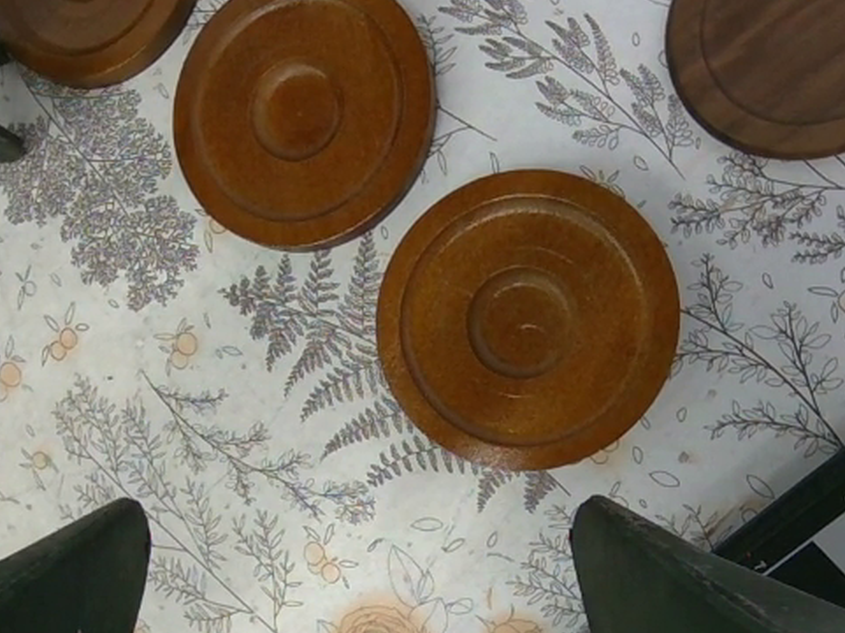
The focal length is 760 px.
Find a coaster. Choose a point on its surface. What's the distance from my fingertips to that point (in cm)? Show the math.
Where the fingertips would meet: pixel (359, 515), depth: about 14.9 cm
Coaster: pixel (529, 285), depth: about 27.9 cm
Forward = object depth - fingertip depth = 27.9 - 14.9 = 13.0 cm
Right of the fingertips: about 6.2 cm
Down from the fingertips: about -6.8 cm
Straight-line distance = sqrt(forward^2 + right^2 + down^2) = sqrt(13.0^2 + 6.2^2 + (-6.8)^2) = 15.9 cm
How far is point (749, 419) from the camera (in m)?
0.27
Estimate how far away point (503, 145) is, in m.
0.29
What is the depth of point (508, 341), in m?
0.28
